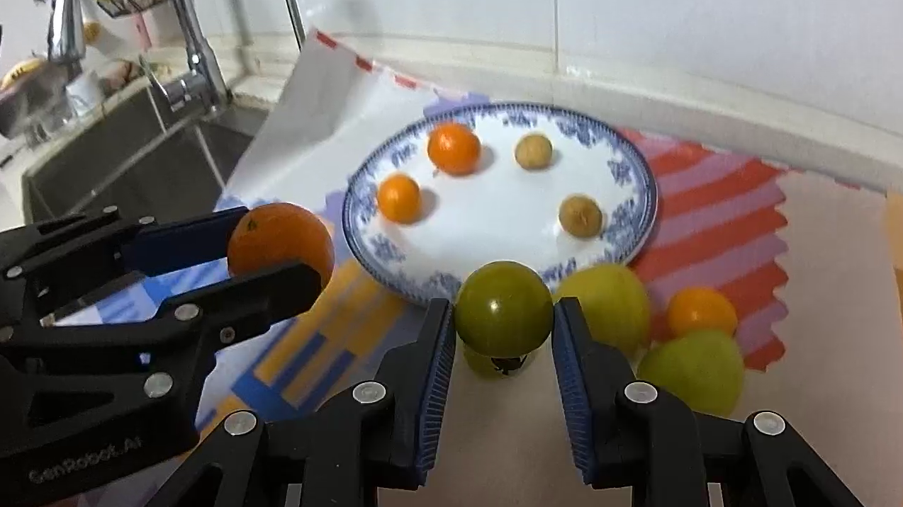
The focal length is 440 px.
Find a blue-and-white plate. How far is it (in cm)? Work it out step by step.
Pixel: (502, 212)
Edge pixels: (342, 217), (654, 180)
Size in the image = sqrt((654 - 342)^2 + (217 - 180)^2) = 314 px
Real size: about 21.6 cm
Distance = focal length * real size / size in the image = 440 * 21.6 / 314 = 30.3 cm
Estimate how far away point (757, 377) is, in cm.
18.5
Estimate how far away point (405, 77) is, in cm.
42.6
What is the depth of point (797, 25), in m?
0.247
